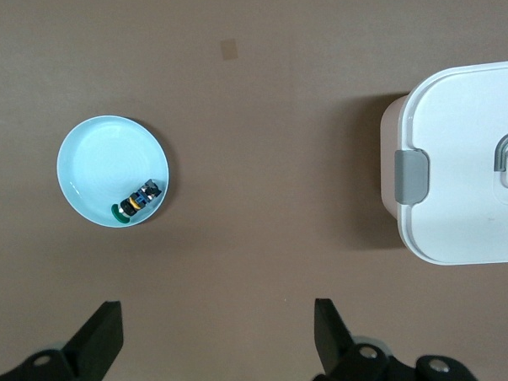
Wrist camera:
Which one's closer to my fingers, the switch at [138, 202] or the plate at [103, 158]?
the switch
